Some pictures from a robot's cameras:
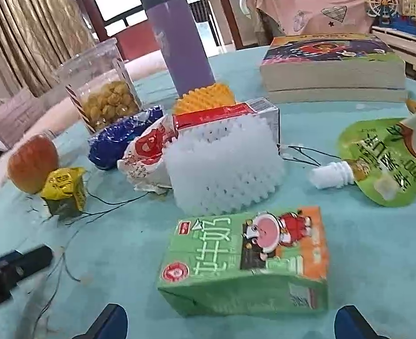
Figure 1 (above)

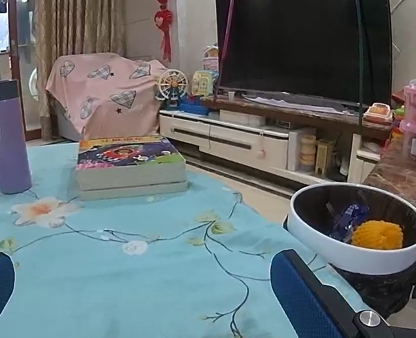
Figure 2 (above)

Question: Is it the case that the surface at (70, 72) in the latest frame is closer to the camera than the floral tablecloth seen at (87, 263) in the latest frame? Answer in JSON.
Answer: {"answer": false}

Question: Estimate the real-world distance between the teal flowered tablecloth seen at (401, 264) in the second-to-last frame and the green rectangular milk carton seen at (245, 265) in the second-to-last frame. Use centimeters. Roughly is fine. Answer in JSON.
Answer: {"answer_cm": 9}

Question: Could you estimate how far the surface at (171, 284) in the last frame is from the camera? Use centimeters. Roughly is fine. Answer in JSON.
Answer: {"answer_cm": 28}

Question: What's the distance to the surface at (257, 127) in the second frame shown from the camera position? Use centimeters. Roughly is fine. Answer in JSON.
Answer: {"answer_cm": 178}

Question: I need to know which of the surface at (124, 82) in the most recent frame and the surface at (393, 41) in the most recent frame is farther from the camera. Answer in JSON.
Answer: {"answer": "surface at (124, 82) in the most recent frame"}

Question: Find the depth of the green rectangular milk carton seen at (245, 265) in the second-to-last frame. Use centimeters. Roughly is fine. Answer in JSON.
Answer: {"answer_cm": 11}

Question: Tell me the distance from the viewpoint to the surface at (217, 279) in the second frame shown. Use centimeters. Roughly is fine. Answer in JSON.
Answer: {"answer_cm": 29}

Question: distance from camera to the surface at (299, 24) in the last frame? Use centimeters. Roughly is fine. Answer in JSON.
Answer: {"answer_cm": 157}

